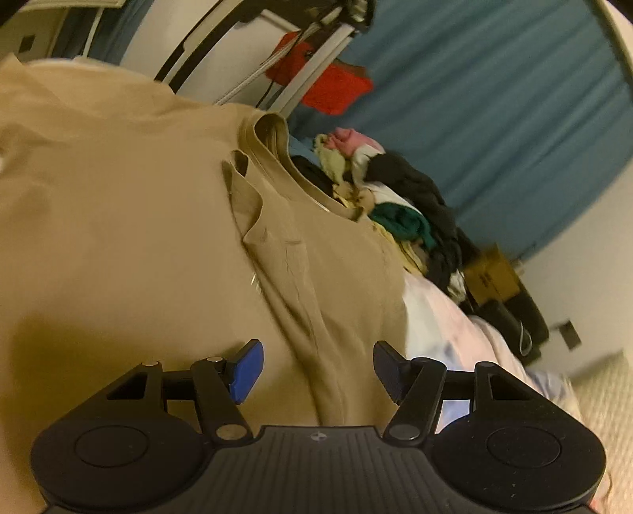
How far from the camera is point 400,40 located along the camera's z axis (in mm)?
879

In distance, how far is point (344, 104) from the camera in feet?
2.635

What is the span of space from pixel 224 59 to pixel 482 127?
1236 mm

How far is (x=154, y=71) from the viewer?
39.86 inches

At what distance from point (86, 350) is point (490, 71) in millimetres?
1531

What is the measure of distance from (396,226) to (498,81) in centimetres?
91.7

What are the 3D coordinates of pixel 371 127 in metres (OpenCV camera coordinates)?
(0.234, -0.644, 1.161)

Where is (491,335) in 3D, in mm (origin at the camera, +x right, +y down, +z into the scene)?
(414, 151, 599)

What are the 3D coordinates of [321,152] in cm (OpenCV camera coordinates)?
(1.3, -44.8, 102.2)

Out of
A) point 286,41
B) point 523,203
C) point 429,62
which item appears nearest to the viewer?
point 286,41

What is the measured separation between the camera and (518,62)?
2.740 feet

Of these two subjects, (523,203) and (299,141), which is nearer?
(299,141)

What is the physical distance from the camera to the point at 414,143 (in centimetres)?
119.1

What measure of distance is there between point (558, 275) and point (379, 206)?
1323 mm

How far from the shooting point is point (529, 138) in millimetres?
1065

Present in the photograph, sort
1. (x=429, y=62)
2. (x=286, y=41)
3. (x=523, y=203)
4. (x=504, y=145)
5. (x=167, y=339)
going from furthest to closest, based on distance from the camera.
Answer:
(x=523, y=203) > (x=504, y=145) > (x=429, y=62) > (x=286, y=41) > (x=167, y=339)

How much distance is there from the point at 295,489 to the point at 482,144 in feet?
4.941

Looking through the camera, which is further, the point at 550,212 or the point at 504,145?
the point at 550,212

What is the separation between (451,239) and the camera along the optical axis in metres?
1.044

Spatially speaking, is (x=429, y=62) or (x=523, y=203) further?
(x=523, y=203)

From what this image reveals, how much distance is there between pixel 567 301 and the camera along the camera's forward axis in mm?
1201

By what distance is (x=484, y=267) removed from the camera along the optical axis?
138.0 centimetres

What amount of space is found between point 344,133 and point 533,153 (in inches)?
40.11
